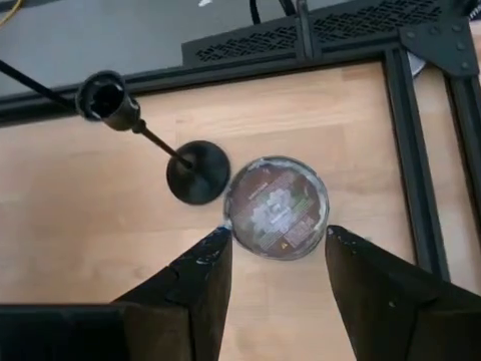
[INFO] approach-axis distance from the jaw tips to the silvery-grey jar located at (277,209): 12.6 cm
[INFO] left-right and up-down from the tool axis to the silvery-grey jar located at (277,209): right by 1.3 cm, down by 5.0 cm
